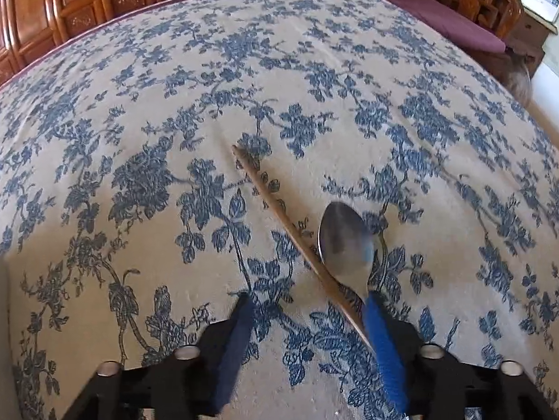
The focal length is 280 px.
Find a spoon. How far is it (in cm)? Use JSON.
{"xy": [346, 248], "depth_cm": 14.1}
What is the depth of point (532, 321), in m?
0.136
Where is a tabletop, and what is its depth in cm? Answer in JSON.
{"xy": [470, 138], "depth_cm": 21.2}
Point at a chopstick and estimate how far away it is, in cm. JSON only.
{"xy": [286, 224], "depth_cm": 15.4}
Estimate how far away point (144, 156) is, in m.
0.172
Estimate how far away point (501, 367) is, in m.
0.064
